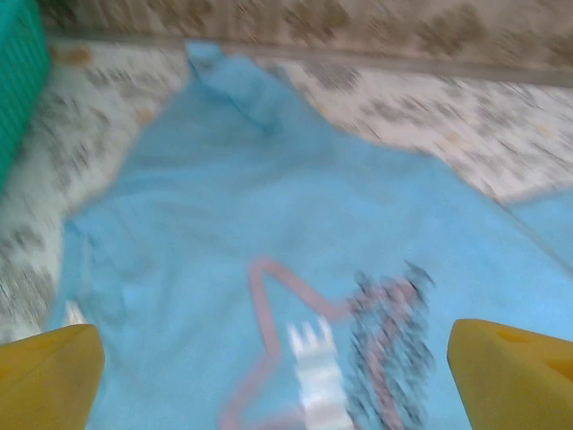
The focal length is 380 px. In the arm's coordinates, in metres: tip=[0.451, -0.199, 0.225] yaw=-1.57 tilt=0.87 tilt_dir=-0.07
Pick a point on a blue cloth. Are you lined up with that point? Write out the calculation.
Blue cloth: at (274, 270)
Where the gripper would land if lowered straight down: (250, 358)
Offset right in the picture ~ 0.019 m
Offset up in the picture ~ 0.067 m
Picture right, in the arm's axes = (cos(yaw), sin(yaw)) = (cos(-1.57), sin(-1.57)) = (0.001, -1.000)
Picture up, in the arm's axes = (-sin(yaw), cos(yaw)) = (1.000, 0.001)
Move = offset right * picture right + offset up * picture up = 0.019 * (0.001, -1.000) + 0.067 * (1.000, 0.001) = (0.067, -0.019) m
Goal = tip + move = (0.451, -0.199) + (0.067, -0.019) = (0.518, -0.218) m
Distance to move = sqrt(0.067**2 + (-0.019)**2) = 0.070 m
Lined up (within 0.02 m)? 0.070 >= 0.02, so no
